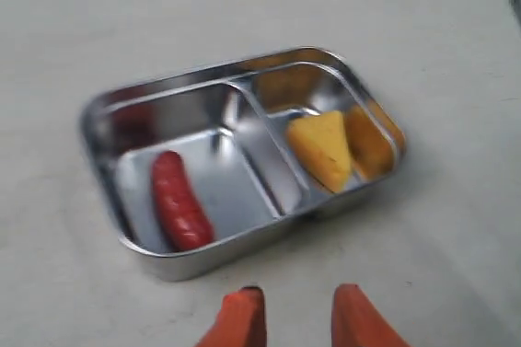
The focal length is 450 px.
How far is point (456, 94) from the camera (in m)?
0.491
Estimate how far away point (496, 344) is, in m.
0.334
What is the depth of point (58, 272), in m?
0.306
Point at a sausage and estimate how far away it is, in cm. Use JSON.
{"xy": [182, 218], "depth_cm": 31.2}
